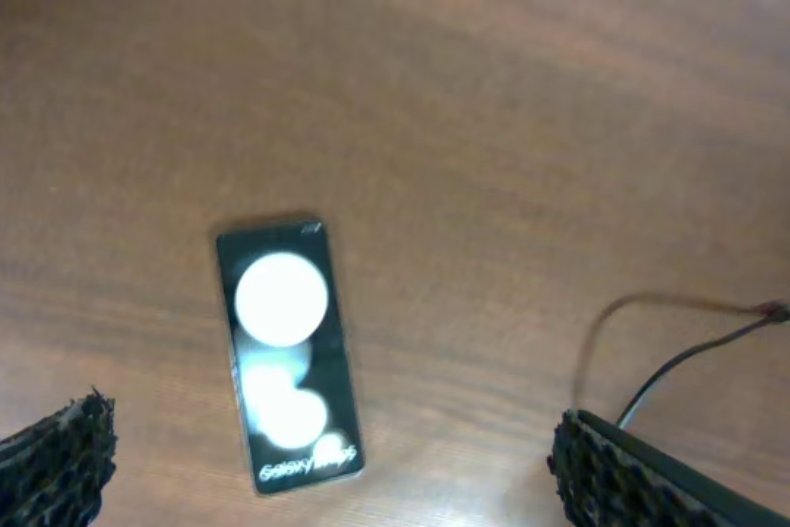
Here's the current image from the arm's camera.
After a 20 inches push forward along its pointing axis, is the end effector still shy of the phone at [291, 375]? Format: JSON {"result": false}
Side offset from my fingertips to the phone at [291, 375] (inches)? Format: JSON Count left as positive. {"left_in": 1.3}
